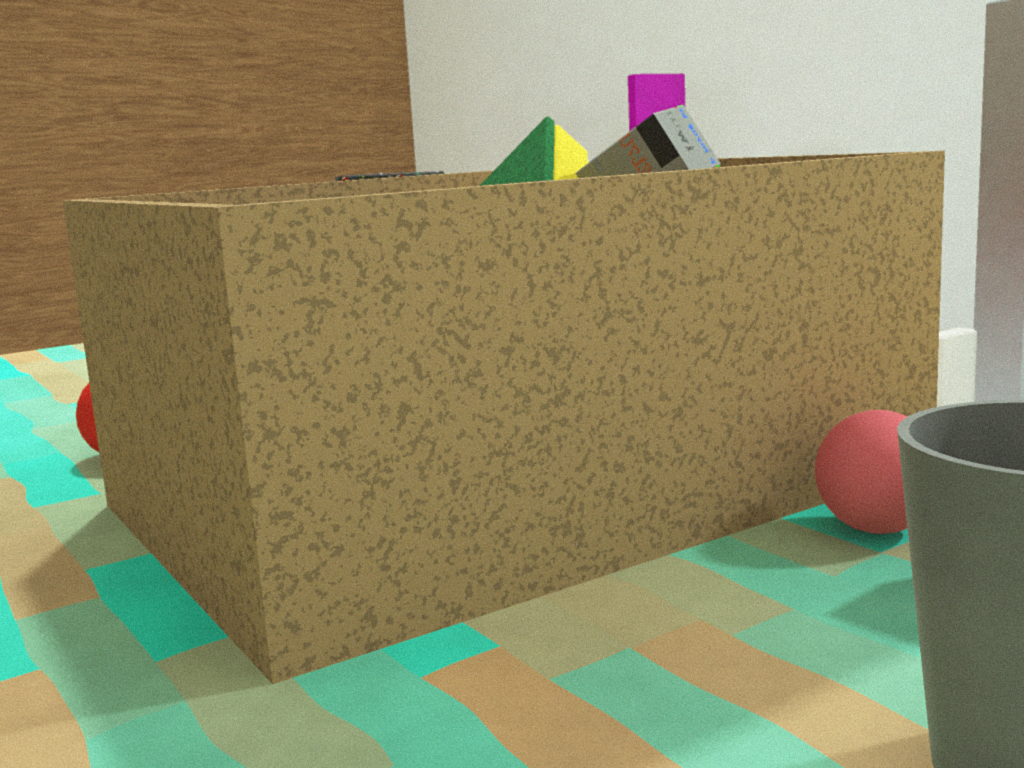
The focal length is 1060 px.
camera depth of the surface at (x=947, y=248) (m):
3.501
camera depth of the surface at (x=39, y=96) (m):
3.377
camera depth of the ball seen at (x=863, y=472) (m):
0.465
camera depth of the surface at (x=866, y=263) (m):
0.523
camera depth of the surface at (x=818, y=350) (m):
0.513
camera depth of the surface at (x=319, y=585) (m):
0.385
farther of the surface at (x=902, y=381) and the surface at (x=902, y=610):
surface at (x=902, y=381)
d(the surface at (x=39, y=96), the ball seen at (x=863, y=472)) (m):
3.487
